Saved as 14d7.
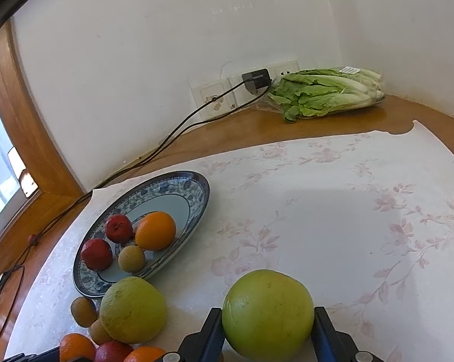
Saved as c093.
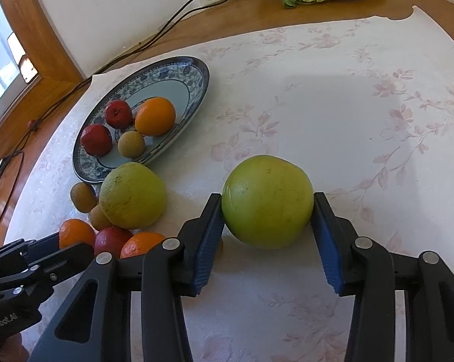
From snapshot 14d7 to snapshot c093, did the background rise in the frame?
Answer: yes
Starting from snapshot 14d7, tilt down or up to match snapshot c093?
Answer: down
